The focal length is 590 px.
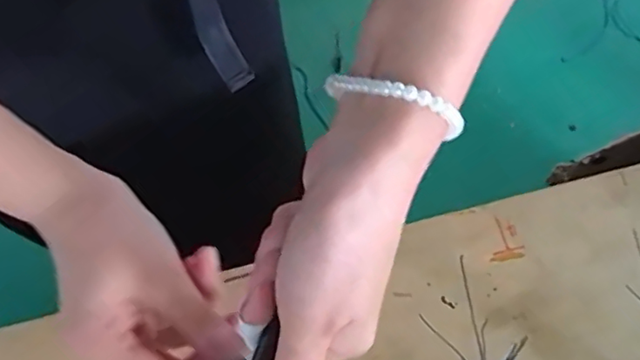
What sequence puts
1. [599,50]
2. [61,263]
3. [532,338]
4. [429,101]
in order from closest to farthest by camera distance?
[429,101]
[61,263]
[532,338]
[599,50]

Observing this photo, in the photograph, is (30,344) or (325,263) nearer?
(325,263)

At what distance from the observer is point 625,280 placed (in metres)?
0.40

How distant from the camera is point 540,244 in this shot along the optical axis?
41.8 cm

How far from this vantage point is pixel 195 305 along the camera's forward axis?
0.30 metres

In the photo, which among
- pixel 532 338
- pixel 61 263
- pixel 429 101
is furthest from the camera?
pixel 532 338

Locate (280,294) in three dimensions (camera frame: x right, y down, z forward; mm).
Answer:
(-16, 46, 238)

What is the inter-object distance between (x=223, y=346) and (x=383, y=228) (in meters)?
0.12

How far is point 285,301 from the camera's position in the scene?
236mm

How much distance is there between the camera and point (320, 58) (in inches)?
55.28

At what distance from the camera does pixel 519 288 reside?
16.01 inches

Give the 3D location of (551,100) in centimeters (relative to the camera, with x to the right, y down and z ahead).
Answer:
(53.8, -18.4, 133.5)

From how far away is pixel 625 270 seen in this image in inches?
15.91

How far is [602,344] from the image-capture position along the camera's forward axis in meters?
0.39

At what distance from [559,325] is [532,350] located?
2.7 centimetres

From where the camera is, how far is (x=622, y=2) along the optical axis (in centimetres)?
142.3

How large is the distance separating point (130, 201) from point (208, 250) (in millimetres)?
49

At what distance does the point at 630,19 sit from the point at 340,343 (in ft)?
4.73

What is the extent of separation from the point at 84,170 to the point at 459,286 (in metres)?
0.25

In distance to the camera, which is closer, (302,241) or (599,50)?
(302,241)

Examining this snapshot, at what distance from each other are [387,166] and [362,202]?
0.055 ft

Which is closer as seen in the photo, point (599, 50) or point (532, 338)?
point (532, 338)

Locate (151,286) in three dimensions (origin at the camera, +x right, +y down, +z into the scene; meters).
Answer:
(-0.083, 0.053, 0.293)
